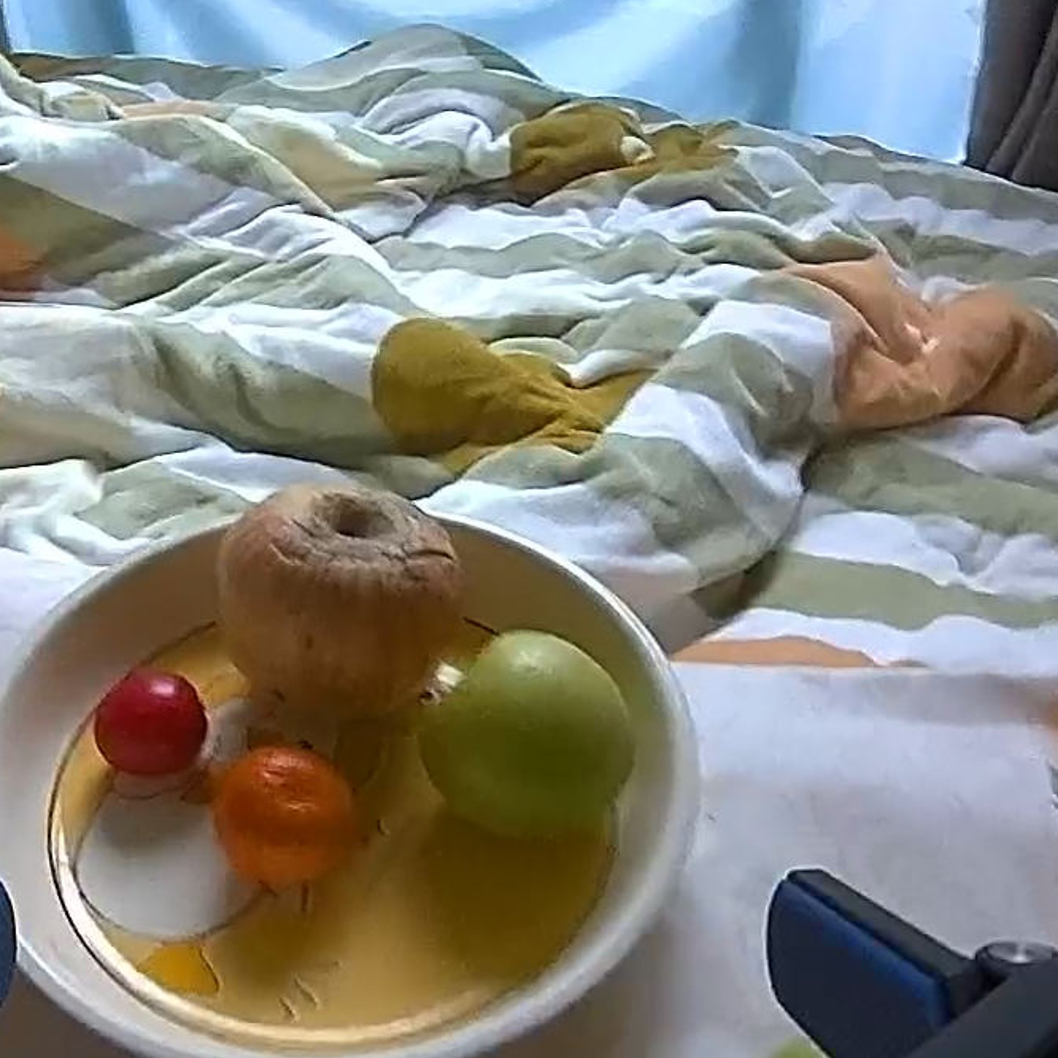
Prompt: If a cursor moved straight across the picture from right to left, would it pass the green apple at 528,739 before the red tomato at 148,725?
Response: yes

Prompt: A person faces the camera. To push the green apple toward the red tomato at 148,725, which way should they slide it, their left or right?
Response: right

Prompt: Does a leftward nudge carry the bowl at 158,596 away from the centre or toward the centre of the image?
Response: away from the centre

